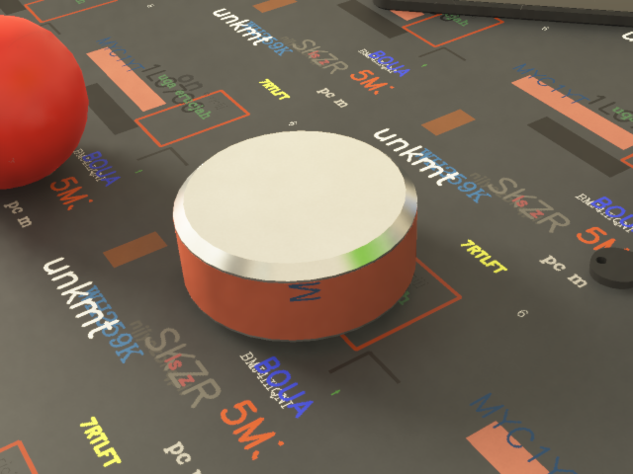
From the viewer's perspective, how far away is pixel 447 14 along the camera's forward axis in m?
0.51

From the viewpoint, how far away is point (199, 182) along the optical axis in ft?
1.11

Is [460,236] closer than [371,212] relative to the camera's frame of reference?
No

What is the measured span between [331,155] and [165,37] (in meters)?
0.19

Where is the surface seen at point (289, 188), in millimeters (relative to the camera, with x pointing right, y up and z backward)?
(-9, 17, -335)

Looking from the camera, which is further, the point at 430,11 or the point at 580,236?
the point at 430,11

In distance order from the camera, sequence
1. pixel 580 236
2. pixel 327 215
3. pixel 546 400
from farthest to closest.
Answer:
pixel 580 236
pixel 327 215
pixel 546 400

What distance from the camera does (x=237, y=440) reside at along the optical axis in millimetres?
293

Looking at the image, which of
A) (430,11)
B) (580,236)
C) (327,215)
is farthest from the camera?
(430,11)

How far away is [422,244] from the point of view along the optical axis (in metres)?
0.36

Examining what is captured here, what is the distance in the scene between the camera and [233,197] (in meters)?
0.33

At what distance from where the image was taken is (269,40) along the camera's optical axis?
49.6 centimetres

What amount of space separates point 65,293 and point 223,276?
2.88 inches

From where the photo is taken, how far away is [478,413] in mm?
298

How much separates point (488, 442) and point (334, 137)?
12.9cm

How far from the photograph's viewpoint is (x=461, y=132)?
1.381 feet

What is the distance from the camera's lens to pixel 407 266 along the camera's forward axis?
330mm

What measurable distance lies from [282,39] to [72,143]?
0.486ft

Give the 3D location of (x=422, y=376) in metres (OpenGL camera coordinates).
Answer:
(0.034, -0.045, -0.310)

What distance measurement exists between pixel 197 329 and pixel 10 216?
10.7cm

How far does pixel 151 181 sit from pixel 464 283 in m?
0.14

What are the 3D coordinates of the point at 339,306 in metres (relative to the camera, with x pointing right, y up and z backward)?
(0.008, -0.023, -0.313)
